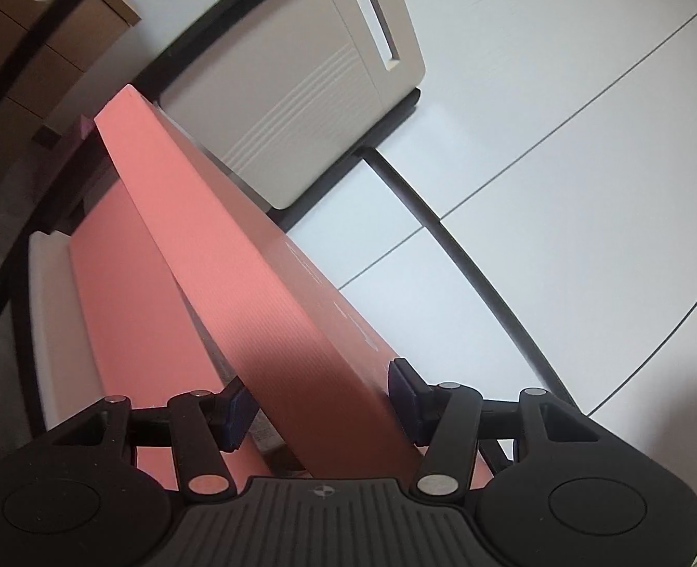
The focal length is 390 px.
Could you estimate how far the pale bin at 329,102 is from the camera?
Answer:
48.4 cm.
From where this photo was taken, how far away is the white counter at 563,149?
Answer:
51.2 cm.
What's farther from the viewpoint: the spot at 537,259 or the spot at 84,176?
Answer:
The spot at 537,259.
Need depth of the spot at 360,73 from the camera.
Answer:
48.1 cm.
How far off is the spot at 330,183 from whoever took this picture?
Answer:
59.5 cm.
